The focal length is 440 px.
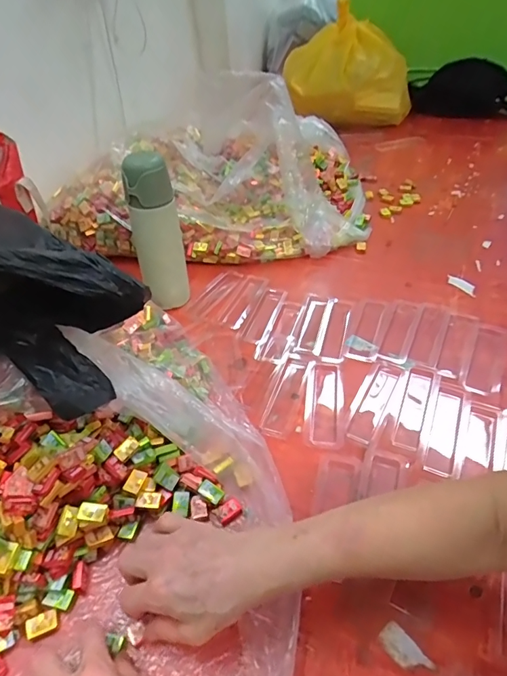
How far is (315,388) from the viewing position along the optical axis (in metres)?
0.576

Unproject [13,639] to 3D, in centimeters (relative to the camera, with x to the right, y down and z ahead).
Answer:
(-21.1, 26.6, 38.7)

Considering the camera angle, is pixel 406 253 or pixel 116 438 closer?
pixel 116 438

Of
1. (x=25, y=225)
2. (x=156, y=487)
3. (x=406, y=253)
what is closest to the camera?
(x=156, y=487)

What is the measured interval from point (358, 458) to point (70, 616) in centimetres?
32.4

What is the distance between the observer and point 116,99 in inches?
40.58

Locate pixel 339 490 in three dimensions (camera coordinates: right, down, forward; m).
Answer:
(0.092, 0.163, 0.472)

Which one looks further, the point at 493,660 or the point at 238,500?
the point at 238,500

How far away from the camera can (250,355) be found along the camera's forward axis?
627 millimetres

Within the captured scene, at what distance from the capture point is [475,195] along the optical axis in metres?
0.947

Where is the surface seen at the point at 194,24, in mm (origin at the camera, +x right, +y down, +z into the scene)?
(-176, -945, 1323)

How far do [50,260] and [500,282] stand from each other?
2.193 feet

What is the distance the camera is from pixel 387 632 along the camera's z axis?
37.7cm

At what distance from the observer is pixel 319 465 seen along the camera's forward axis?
49.4cm

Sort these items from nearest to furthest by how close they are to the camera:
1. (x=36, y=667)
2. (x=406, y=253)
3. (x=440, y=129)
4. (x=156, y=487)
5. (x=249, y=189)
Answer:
(x=36, y=667), (x=156, y=487), (x=406, y=253), (x=249, y=189), (x=440, y=129)

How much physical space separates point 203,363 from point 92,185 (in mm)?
457

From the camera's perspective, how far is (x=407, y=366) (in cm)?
59.7

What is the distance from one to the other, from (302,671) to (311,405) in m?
0.271

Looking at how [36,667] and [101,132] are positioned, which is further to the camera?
[101,132]

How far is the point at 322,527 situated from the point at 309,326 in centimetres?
35.2

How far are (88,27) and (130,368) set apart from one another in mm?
833

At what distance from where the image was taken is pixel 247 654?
36.8 centimetres

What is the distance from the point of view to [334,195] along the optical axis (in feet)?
3.093
